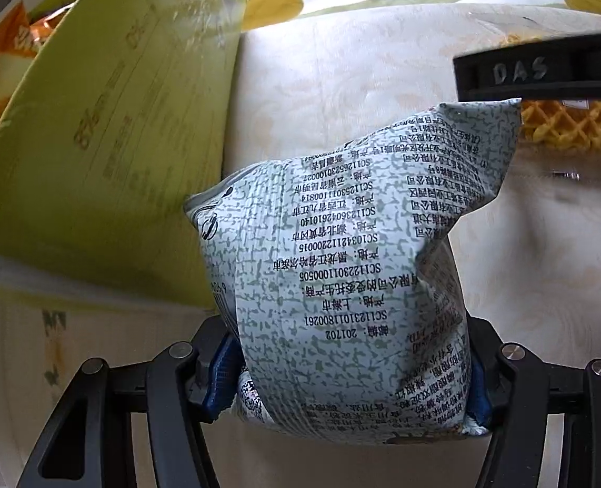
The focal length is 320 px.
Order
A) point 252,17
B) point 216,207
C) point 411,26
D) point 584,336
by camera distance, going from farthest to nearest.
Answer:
point 252,17
point 411,26
point 584,336
point 216,207

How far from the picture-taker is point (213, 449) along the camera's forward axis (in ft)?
0.463

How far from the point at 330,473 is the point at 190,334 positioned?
0.097m

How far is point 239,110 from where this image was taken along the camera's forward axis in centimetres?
18.6

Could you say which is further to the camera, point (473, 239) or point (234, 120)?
point (234, 120)

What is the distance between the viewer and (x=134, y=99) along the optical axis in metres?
0.086

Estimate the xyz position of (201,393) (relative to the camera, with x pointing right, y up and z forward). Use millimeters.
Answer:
(-24, -36, 69)

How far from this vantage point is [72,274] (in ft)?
0.245

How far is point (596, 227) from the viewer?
4.65 inches

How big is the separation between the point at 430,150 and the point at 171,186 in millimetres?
91

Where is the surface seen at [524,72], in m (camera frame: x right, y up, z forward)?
(0.070, 0.053, 0.073)

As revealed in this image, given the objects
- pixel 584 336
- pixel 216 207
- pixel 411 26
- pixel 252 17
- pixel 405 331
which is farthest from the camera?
pixel 252 17

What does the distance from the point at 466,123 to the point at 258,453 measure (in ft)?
0.532

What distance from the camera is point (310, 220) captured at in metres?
0.061

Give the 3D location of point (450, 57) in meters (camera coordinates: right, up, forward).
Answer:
(0.092, 0.117, 0.164)

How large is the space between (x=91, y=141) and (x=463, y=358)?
0.107m

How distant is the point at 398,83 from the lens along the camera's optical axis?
16.6cm

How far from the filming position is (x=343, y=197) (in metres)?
0.061

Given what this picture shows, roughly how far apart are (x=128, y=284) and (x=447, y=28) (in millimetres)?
237

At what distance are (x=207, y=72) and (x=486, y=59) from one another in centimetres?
12.3

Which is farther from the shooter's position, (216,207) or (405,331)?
(216,207)

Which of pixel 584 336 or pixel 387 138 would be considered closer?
pixel 387 138

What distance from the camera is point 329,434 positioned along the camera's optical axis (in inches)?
2.62
